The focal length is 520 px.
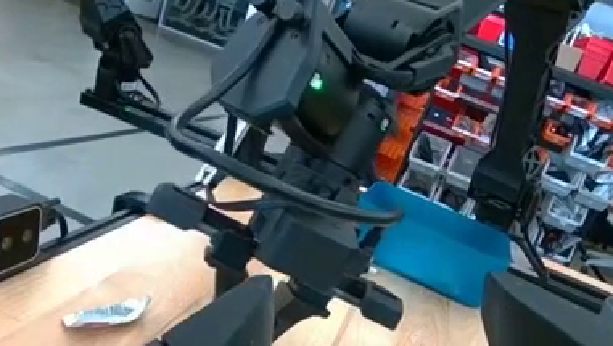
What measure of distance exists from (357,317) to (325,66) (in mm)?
260

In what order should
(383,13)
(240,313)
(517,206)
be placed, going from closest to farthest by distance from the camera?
1. (240,313)
2. (383,13)
3. (517,206)

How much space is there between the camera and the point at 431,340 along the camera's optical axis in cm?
47.9

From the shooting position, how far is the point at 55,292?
1.233ft

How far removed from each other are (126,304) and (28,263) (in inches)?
3.01

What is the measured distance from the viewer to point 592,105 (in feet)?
6.556

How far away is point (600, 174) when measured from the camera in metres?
2.020

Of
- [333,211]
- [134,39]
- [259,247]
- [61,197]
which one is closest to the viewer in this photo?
[333,211]

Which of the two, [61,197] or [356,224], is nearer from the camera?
[356,224]

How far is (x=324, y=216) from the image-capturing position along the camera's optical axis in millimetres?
299

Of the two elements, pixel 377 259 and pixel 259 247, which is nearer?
pixel 259 247

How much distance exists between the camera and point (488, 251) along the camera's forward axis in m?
0.666

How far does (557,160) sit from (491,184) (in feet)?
5.260

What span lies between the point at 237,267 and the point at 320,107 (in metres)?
0.120

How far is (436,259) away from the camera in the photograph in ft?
1.885

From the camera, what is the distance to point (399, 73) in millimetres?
326

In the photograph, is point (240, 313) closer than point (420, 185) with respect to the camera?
Yes

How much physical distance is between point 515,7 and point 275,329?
0.399 meters

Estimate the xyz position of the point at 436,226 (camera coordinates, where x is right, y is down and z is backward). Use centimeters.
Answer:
(17.3, 7.1, -68.2)

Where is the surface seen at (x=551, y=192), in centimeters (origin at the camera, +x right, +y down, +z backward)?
(100.0, 7.9, -208.6)

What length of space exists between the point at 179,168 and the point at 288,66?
2.839 metres

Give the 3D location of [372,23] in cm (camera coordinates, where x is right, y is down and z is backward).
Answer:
(4.4, -9.8, -34.9)

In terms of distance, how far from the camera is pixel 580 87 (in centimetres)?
199.8
